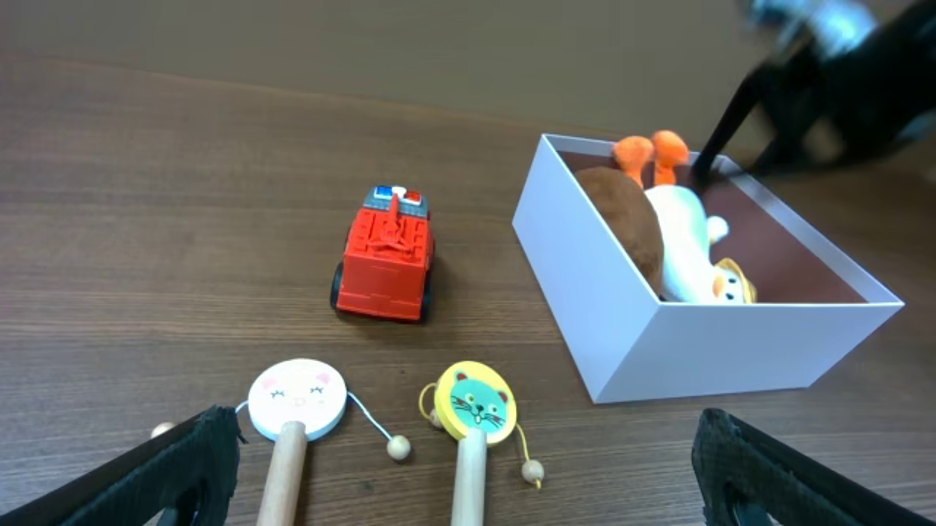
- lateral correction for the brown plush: right
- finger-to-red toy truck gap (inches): 7.7
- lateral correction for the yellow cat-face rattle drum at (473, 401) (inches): right 0.1
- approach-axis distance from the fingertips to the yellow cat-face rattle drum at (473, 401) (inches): 5.3
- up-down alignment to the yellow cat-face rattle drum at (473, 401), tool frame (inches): down 4.4
